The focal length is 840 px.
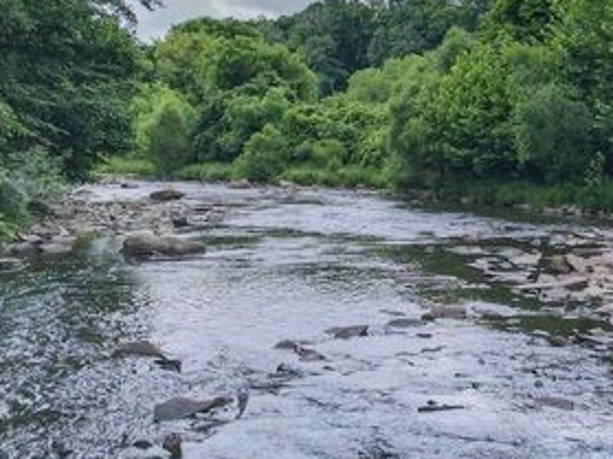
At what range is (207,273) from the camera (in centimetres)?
2195

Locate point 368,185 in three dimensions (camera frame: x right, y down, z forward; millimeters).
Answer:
(5246, -3790, 70908)

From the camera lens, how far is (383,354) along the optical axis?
13996mm

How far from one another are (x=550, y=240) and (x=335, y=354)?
61.3ft

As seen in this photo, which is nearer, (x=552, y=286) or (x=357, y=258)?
(x=552, y=286)

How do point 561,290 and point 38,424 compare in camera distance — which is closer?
point 38,424

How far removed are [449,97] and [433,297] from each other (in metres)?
43.4

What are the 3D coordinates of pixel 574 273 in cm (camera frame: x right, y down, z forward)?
(703, 112, 2199)

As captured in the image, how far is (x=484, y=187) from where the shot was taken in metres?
55.8

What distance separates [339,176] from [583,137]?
90.2 feet

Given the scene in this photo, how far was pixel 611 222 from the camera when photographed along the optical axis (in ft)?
127

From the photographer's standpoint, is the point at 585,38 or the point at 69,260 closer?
the point at 69,260

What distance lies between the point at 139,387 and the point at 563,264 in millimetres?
14500

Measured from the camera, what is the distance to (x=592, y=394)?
11.7 m

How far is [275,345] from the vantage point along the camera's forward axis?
14484mm

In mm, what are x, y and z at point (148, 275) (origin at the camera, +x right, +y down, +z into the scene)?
(-3908, 1090, 21598)

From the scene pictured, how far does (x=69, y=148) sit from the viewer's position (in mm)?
28702

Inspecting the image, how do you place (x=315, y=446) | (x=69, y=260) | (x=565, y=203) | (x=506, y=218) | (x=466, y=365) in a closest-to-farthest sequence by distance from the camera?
(x=315, y=446), (x=466, y=365), (x=69, y=260), (x=506, y=218), (x=565, y=203)

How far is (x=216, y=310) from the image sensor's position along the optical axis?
56.8 ft

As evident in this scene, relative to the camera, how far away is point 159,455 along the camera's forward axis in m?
9.50

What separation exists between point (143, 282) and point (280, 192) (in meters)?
42.9

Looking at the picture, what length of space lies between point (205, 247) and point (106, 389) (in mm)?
15488

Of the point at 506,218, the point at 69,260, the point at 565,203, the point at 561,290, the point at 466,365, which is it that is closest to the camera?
the point at 466,365
